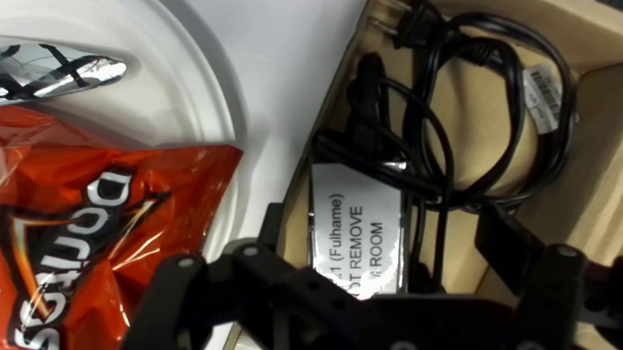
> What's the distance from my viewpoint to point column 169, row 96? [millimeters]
About 194 mm from the camera.
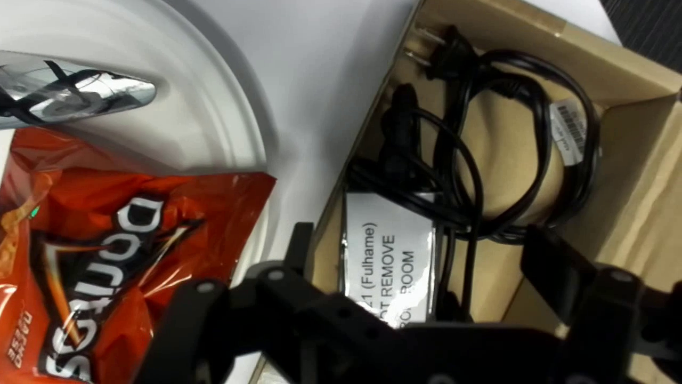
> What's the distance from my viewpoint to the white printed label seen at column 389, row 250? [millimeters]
About 183 mm from the camera.
